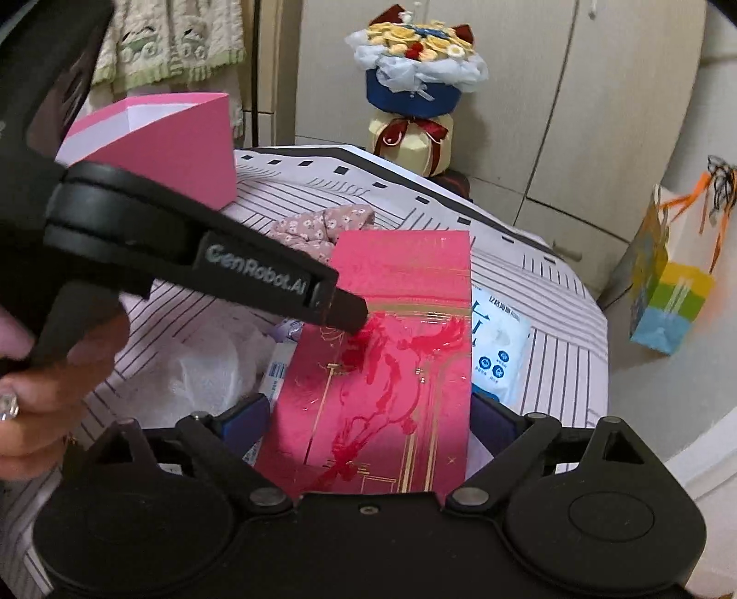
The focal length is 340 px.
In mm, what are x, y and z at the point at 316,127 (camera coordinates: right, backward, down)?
(-153, -902, -576)

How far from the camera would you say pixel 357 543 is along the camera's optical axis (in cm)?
4.7

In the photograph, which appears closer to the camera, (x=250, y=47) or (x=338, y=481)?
(x=338, y=481)

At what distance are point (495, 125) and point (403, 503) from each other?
0.903 metres

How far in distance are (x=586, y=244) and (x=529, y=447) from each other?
976mm

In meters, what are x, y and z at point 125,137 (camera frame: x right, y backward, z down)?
(-0.168, -0.168, -0.127)

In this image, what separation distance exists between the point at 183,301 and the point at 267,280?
175 millimetres

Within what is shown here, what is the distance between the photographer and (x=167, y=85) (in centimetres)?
73.0

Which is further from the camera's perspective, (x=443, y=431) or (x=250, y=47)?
(x=250, y=47)

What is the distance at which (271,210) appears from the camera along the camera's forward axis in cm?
31.5

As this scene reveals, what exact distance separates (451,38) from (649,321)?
63.2cm

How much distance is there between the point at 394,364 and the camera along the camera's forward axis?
146 millimetres

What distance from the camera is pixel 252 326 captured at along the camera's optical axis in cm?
20.8

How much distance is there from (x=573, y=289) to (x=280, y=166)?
14.56 inches

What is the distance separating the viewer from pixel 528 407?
7.72 inches

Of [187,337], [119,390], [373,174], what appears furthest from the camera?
[373,174]

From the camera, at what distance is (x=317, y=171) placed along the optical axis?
0.390 meters

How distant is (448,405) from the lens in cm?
13.2

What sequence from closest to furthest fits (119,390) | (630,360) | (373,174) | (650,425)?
1. (119,390)
2. (373,174)
3. (650,425)
4. (630,360)

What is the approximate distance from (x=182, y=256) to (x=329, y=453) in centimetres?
9.0

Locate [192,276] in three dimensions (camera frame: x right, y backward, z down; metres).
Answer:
(-0.039, -0.068, -0.010)

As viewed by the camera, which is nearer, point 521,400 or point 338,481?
point 338,481

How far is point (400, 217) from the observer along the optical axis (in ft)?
1.094
